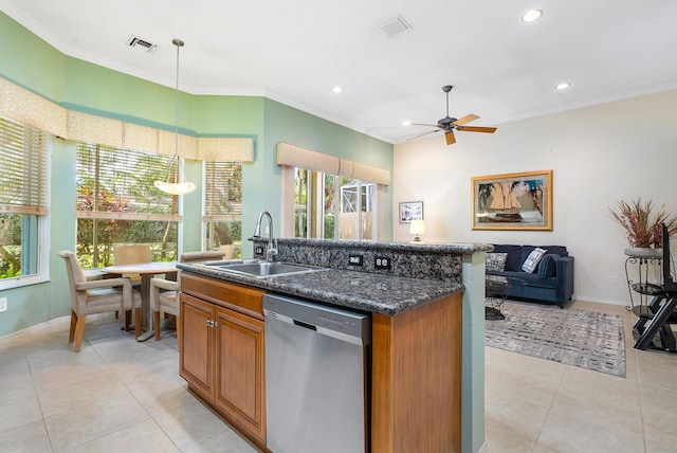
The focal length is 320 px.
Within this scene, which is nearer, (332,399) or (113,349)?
(332,399)

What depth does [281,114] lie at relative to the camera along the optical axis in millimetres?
4879

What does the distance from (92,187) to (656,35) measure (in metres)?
6.36

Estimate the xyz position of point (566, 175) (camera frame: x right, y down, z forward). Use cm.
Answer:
(352, -79, 499)

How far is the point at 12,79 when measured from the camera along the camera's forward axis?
3088 millimetres

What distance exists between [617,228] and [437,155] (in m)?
3.05

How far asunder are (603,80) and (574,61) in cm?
83

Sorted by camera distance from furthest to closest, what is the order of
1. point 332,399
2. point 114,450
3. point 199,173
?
point 199,173, point 114,450, point 332,399

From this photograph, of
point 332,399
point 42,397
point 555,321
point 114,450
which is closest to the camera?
point 332,399

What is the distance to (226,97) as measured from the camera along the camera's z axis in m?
4.62

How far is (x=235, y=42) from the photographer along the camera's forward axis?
138 inches

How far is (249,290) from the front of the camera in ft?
5.33

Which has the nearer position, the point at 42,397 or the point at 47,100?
the point at 42,397

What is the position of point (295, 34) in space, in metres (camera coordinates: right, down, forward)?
(-0.45, -2.00, 3.37)

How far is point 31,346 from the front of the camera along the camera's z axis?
2924 millimetres

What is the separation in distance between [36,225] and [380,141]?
5.61 meters

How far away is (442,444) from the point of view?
133cm

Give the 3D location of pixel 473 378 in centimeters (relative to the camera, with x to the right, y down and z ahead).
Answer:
(62, 70, 148)

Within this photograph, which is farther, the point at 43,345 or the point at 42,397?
the point at 43,345

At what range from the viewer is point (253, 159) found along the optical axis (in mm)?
4543

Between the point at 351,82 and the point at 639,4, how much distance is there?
293 cm

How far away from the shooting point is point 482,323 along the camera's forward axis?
1570mm

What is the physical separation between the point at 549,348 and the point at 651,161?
3357mm
